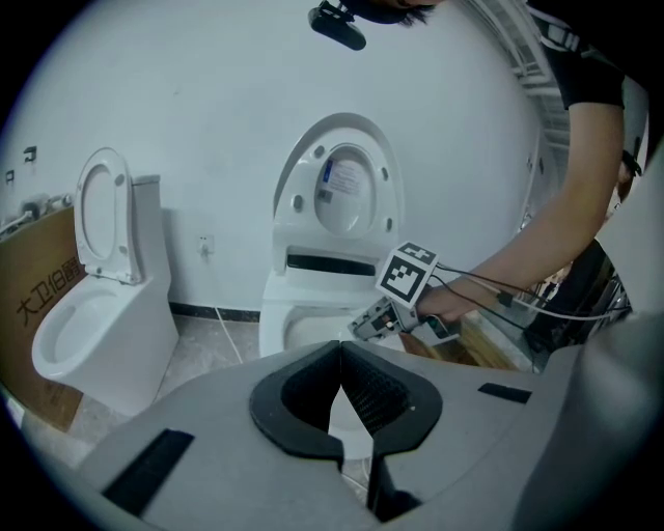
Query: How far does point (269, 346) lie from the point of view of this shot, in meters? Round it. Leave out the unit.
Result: 0.31
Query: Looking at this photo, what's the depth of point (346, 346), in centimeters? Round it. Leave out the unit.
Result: 10
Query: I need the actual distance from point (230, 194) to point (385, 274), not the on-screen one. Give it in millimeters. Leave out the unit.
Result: 616
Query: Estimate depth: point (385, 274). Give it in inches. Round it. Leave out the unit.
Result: 9
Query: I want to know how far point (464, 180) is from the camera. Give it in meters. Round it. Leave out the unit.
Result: 0.73
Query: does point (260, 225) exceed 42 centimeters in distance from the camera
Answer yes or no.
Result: yes
